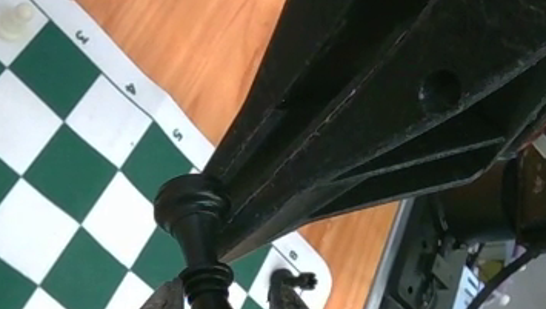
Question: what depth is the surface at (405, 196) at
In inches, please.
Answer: 7.2 in

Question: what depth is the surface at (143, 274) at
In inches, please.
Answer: 13.6 in

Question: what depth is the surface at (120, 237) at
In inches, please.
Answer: 13.4 in

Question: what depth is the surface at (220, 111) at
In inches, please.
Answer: 16.0 in

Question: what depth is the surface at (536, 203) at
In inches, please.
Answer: 17.9 in

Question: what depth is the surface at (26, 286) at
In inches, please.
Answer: 11.8 in

